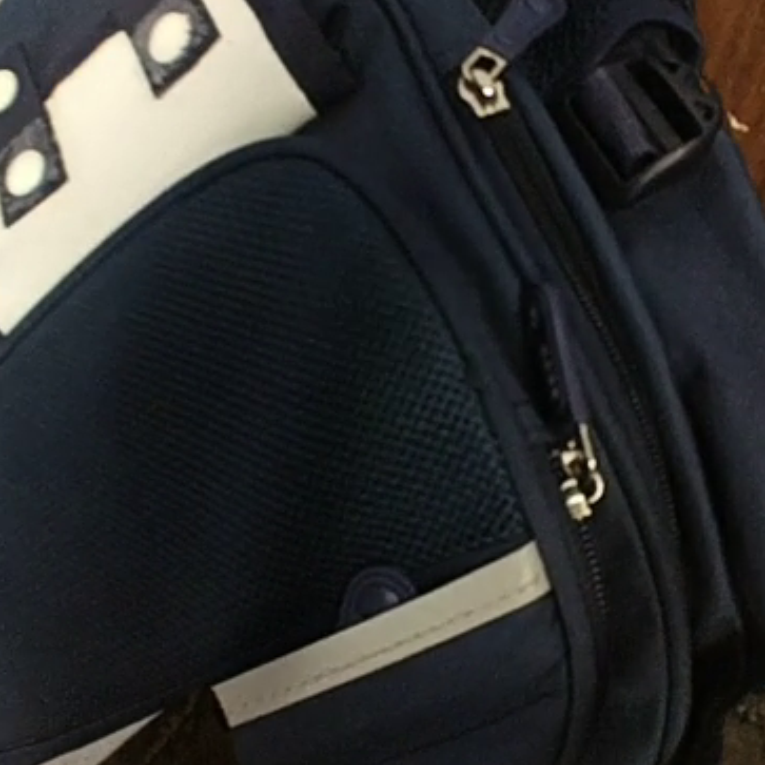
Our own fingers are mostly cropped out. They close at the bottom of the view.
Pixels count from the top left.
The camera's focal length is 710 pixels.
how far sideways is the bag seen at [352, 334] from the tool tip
0.023 m to the left
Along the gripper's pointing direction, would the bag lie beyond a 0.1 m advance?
No
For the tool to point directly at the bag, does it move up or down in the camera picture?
Up
